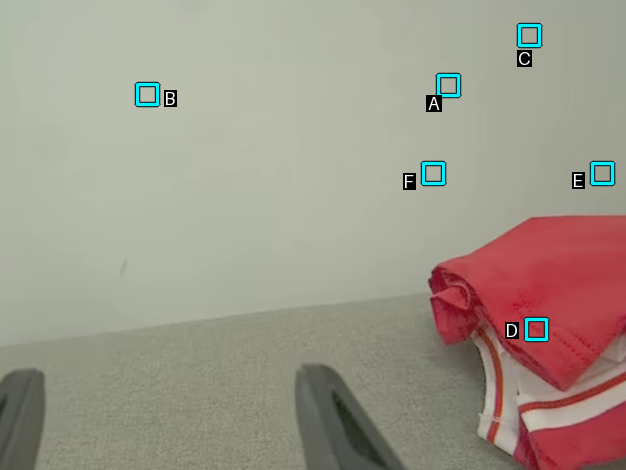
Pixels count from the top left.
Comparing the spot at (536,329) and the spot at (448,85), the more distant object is the spot at (448,85).
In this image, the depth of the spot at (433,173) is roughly 643 millimeters.
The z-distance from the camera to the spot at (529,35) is 622 millimeters.
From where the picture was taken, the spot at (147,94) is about 594 millimeters away.
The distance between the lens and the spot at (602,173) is 660 millimeters.
